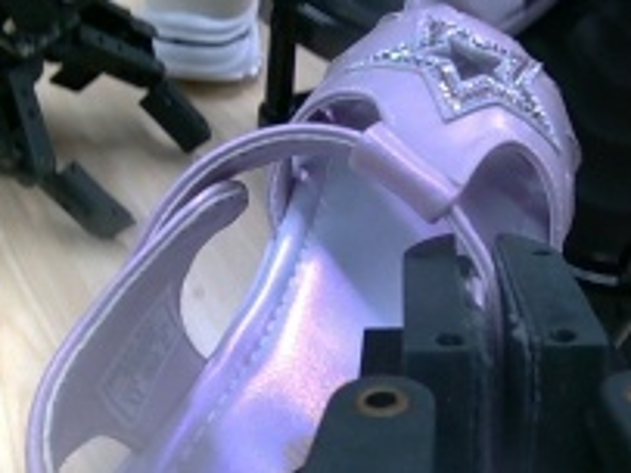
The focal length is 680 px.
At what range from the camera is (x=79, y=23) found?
0.36 m

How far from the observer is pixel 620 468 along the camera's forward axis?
0.205 feet

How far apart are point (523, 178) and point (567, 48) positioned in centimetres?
17.6

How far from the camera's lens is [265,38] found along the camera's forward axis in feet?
1.64

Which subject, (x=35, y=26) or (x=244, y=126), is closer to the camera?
(x=35, y=26)

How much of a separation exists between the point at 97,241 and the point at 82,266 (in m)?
0.02

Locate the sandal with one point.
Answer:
(271, 346)

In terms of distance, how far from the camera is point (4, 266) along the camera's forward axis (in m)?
0.33

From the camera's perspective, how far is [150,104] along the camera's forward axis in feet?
1.28

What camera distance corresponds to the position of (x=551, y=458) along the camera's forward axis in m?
0.07

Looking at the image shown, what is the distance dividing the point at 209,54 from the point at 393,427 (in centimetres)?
39.4

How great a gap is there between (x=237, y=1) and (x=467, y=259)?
36.9 centimetres

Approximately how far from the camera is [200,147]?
40.9 cm

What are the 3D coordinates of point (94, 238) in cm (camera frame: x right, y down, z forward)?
(-10.5, 0.1, 34.9)

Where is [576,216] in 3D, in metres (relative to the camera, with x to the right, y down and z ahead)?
(0.094, -0.007, 0.233)

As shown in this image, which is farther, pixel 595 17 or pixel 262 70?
pixel 262 70

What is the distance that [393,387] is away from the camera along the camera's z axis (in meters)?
0.07

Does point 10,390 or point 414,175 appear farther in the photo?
point 10,390
